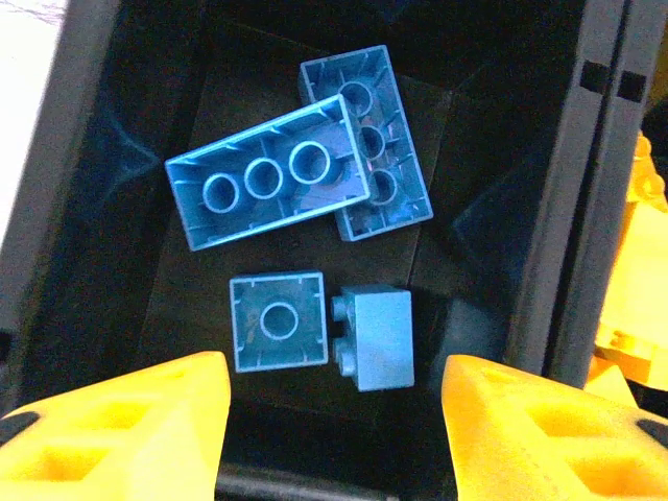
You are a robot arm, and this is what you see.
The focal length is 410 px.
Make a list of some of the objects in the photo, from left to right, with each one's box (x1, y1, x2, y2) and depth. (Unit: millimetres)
black plastic bin: [0, 0, 666, 499], 114 mm
blue toy brick: [165, 96, 369, 250], 131 mm
blue toy brick: [230, 271, 328, 373], 141 mm
blue toy brick: [299, 46, 433, 241], 152 mm
blue toy brick: [332, 285, 414, 391], 136 mm
yellow toy brick: [583, 356, 638, 408], 147 mm
yellow toy brick: [595, 133, 668, 390], 122 mm

